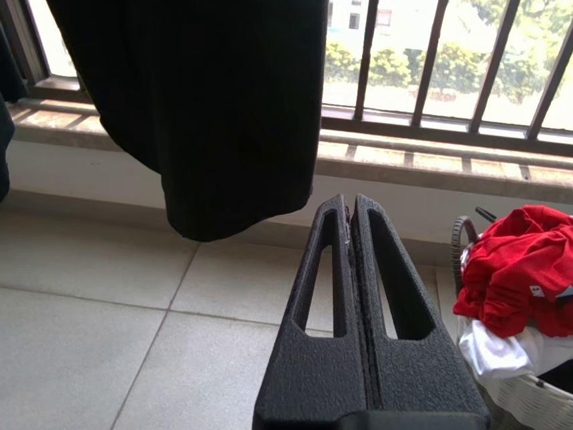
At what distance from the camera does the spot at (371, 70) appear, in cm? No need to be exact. 94 cm
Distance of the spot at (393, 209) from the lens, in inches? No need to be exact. 39 in
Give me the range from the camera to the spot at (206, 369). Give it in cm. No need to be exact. 87 cm
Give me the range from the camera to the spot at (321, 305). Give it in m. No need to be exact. 1.01 m
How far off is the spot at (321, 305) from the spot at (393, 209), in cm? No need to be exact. 28 cm
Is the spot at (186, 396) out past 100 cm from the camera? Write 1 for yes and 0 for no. 0
